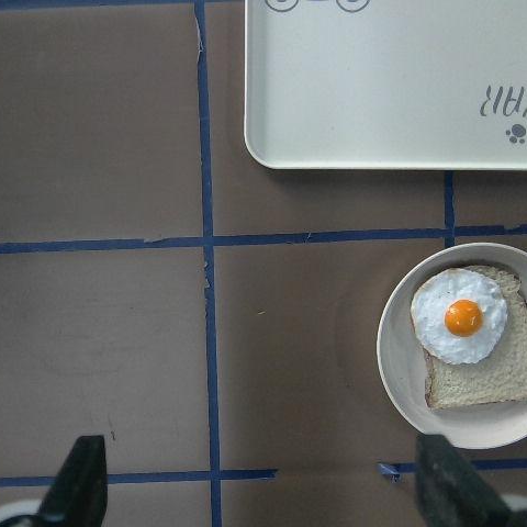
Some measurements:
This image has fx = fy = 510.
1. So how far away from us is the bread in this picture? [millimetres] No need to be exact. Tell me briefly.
The distance from the camera to the bread is 495 millimetres.
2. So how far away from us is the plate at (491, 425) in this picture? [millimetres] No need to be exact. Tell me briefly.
The distance from the camera to the plate at (491, 425) is 503 millimetres.
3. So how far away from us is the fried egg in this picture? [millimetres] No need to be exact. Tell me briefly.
The distance from the camera to the fried egg is 478 millimetres.
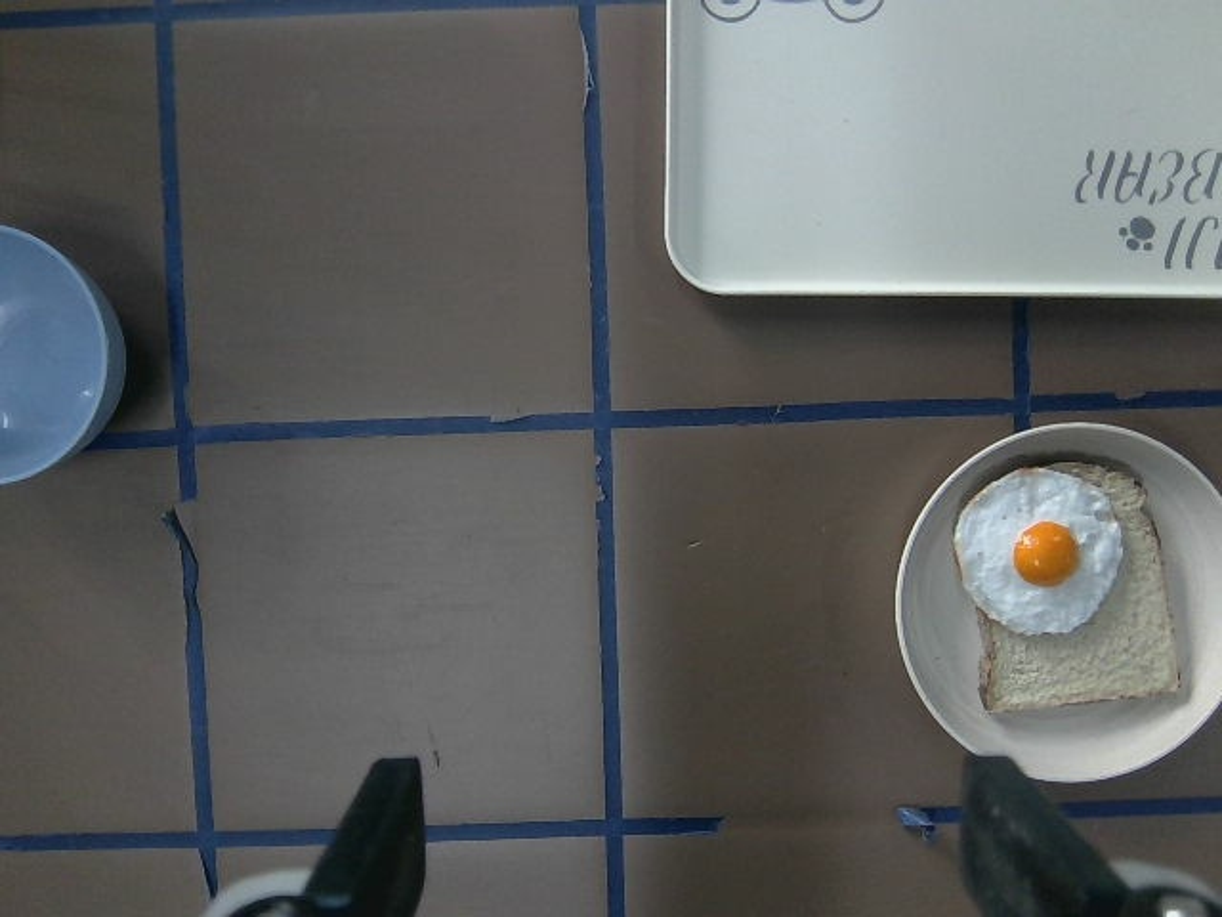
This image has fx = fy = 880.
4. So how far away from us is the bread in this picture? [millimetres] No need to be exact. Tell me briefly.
The distance from the camera to the bread is 495 millimetres.
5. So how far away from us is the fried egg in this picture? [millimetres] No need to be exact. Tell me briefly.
The distance from the camera to the fried egg is 478 millimetres.
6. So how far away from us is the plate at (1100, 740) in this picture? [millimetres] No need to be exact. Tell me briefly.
The distance from the camera to the plate at (1100, 740) is 503 millimetres.
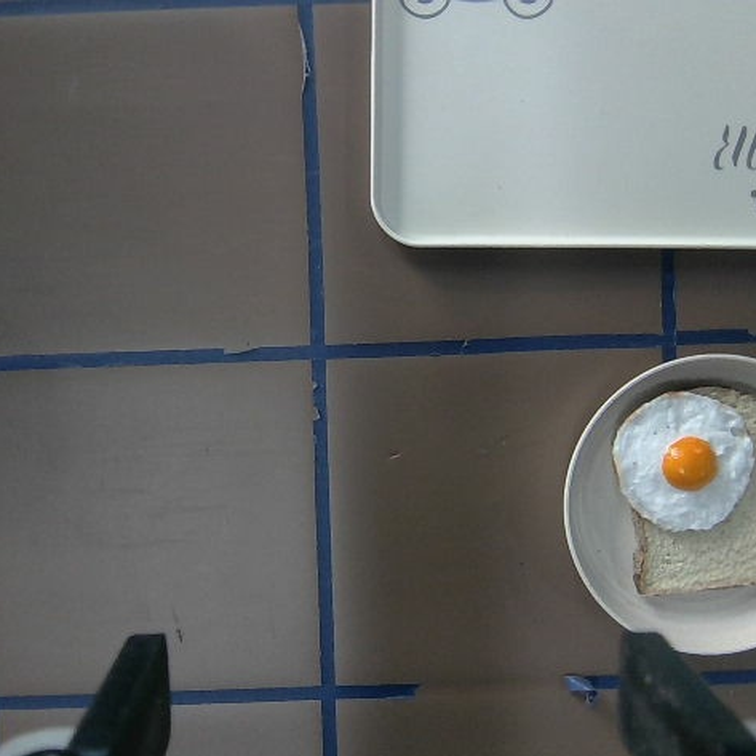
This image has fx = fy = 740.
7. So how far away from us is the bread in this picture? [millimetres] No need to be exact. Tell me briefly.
The distance from the camera to the bread is 495 millimetres.
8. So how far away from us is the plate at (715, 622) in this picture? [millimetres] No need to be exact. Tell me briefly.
The distance from the camera to the plate at (715, 622) is 504 millimetres.
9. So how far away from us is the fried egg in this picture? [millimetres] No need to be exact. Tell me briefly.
The distance from the camera to the fried egg is 478 millimetres.
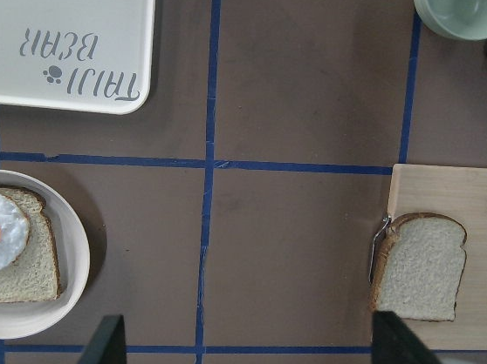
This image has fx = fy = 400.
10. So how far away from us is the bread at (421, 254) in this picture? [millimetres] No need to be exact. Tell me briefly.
The distance from the camera to the bread at (421, 254) is 487 millimetres.
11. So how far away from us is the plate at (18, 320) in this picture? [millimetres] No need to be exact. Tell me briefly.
The distance from the camera to the plate at (18, 320) is 478 millimetres.
